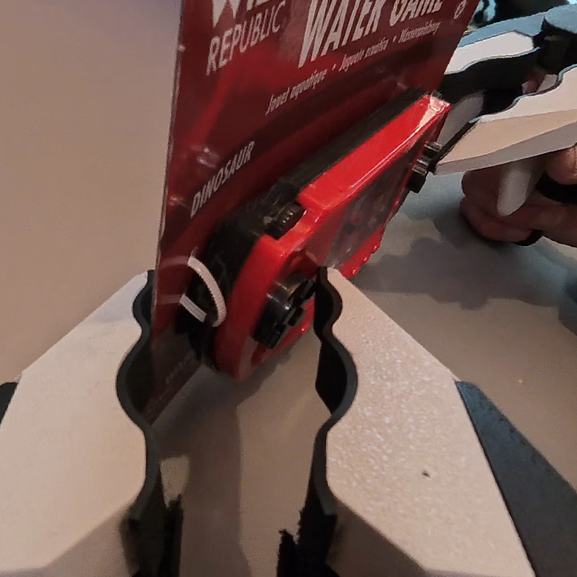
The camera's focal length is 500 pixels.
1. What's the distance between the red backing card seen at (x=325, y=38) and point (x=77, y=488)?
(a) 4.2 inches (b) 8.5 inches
(a)
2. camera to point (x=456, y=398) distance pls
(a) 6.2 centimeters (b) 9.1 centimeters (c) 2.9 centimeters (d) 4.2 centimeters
(b)
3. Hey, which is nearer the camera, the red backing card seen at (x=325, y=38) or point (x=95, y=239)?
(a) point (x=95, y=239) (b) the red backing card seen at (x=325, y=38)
(b)
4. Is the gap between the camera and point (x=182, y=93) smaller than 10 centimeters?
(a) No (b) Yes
(b)
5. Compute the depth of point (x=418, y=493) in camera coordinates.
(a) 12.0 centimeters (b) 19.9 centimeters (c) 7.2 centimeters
(c)
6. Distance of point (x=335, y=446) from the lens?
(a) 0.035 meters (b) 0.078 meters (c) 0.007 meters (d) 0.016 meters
(b)
